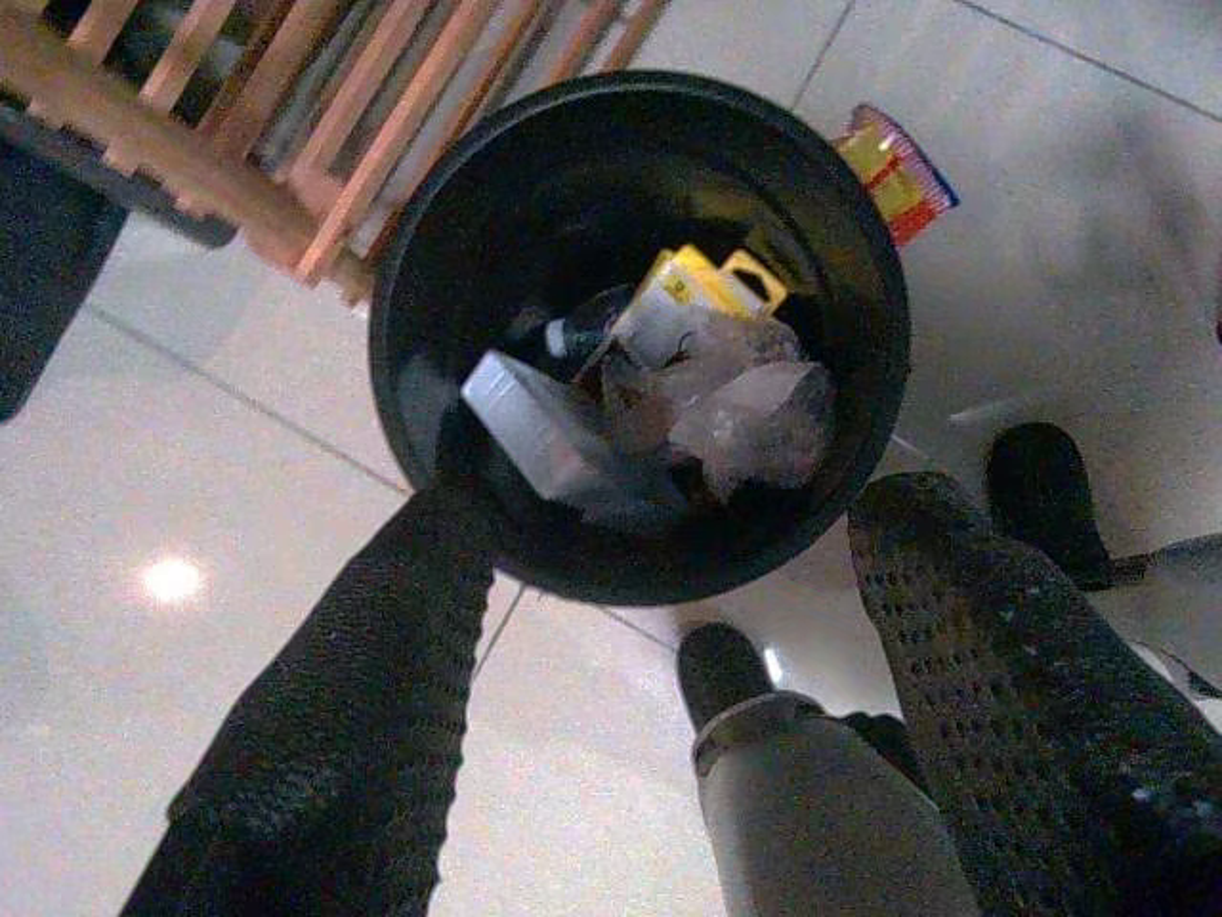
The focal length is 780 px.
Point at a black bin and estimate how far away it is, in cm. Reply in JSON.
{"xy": [566, 195], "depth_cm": 48.9}
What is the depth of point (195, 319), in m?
0.652
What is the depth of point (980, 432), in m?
0.613
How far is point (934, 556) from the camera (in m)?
0.083
